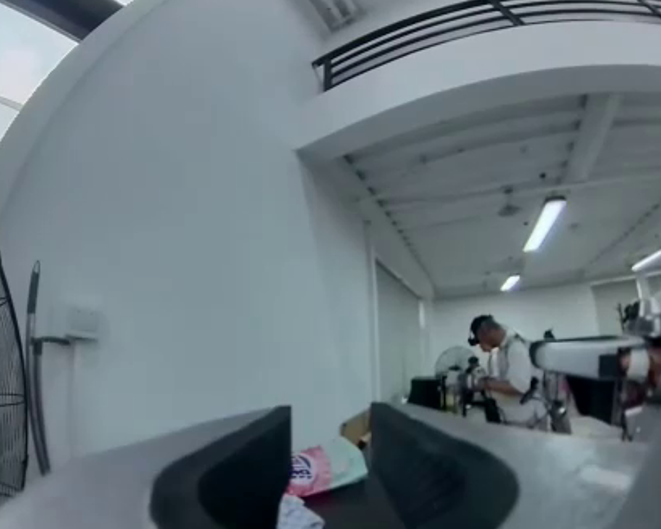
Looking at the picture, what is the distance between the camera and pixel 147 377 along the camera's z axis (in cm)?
53.9

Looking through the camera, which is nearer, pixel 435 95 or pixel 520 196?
pixel 435 95

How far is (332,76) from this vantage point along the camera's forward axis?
1722 millimetres

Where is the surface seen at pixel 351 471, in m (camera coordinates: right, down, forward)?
(0.053, 0.492, 0.459)

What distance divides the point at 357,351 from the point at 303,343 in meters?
0.68

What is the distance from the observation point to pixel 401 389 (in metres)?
3.04

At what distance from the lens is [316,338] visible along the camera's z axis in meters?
1.28

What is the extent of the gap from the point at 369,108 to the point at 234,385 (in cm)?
147.7

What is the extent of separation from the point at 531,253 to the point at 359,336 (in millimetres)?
3300

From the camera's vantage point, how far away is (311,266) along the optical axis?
1369 mm

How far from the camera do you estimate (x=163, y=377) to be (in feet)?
1.90

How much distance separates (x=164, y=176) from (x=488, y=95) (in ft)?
4.85

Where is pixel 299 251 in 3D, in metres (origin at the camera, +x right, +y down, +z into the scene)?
(-0.164, -0.071, 1.300)

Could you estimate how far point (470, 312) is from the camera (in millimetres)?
4933

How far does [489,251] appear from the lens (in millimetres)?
3275

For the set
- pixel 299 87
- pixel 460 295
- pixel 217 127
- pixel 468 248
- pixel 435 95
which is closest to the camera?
pixel 217 127

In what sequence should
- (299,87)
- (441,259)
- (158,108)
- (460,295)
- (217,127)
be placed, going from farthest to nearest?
(460,295), (441,259), (299,87), (217,127), (158,108)

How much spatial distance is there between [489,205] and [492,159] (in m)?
0.71

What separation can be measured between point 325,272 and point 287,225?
0.41 m

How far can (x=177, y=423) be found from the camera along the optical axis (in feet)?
1.88

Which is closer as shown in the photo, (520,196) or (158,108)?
(158,108)

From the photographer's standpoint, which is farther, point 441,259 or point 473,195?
point 441,259

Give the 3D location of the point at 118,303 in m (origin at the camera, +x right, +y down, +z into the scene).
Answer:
(-0.572, 0.094, 0.519)
